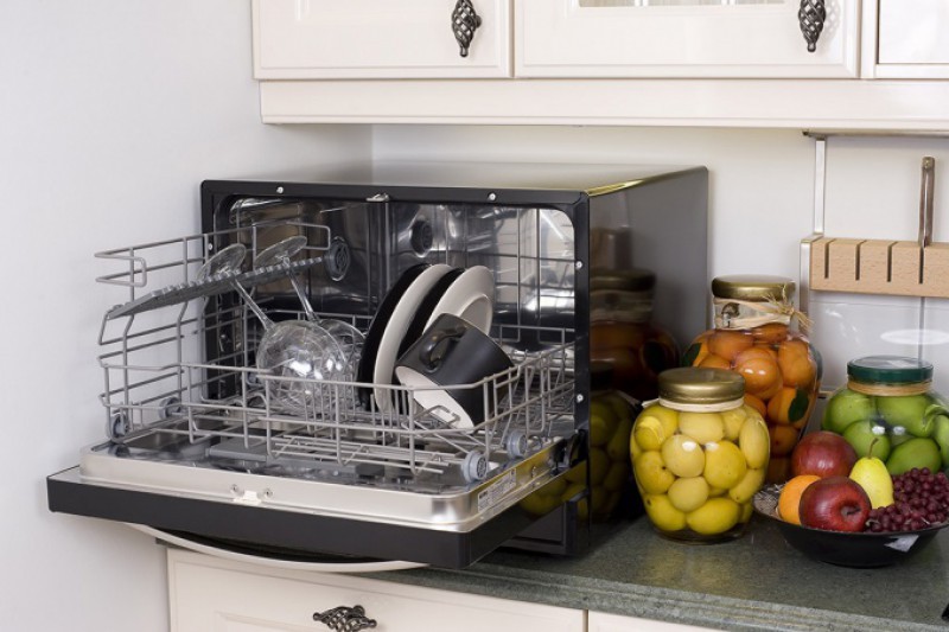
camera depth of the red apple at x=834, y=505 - 234 cm
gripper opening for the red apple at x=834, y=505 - 8 cm
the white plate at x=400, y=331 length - 19 cm
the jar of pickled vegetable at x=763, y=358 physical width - 17 cm
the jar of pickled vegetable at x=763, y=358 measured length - 27 cm
